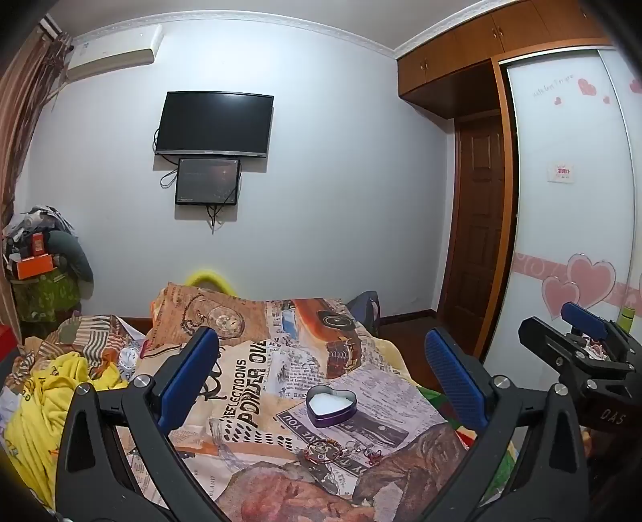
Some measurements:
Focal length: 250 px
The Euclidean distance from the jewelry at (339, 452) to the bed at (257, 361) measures 0.30 m.
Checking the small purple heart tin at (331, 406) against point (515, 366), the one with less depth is the small purple heart tin at (331, 406).
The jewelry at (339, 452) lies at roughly 0.31 m from the camera.
